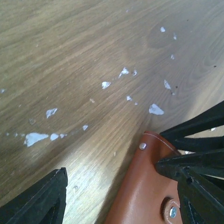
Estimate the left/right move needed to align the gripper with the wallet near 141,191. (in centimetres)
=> 1.6 centimetres to the right.
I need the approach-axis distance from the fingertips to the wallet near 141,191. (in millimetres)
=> 34 millimetres.
